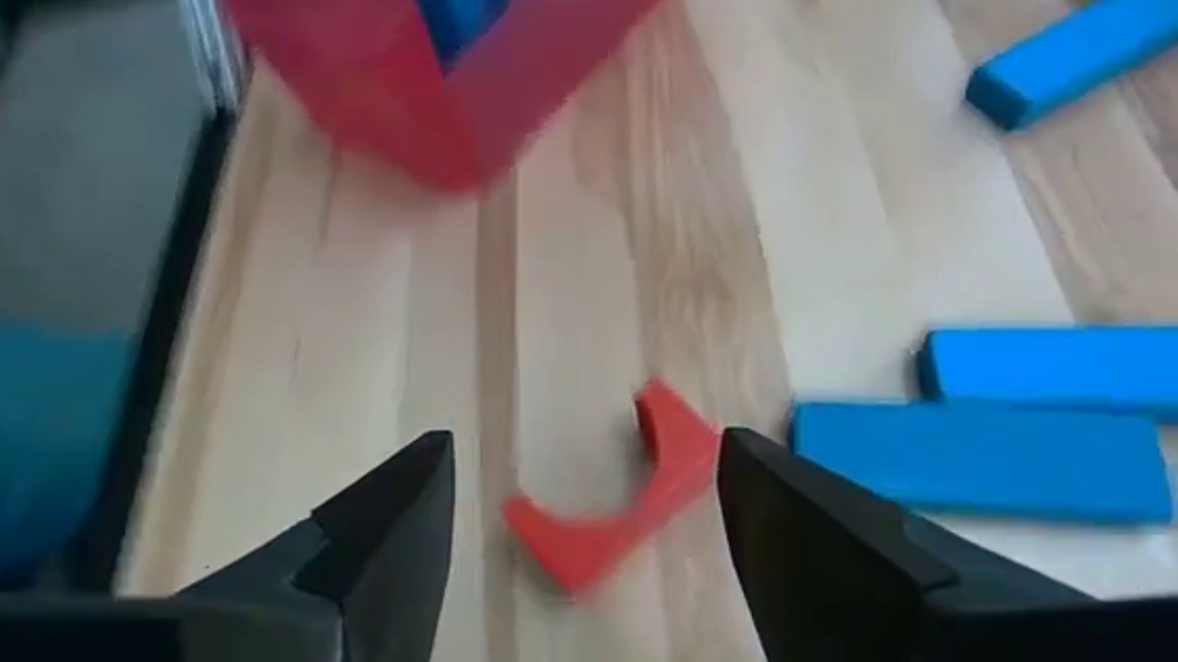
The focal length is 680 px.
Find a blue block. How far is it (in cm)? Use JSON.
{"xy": [1120, 30], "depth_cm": 23.3}
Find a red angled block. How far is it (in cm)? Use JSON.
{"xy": [577, 544], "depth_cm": 17.9}
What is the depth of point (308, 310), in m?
0.269
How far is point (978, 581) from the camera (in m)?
0.060
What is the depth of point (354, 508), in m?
0.077
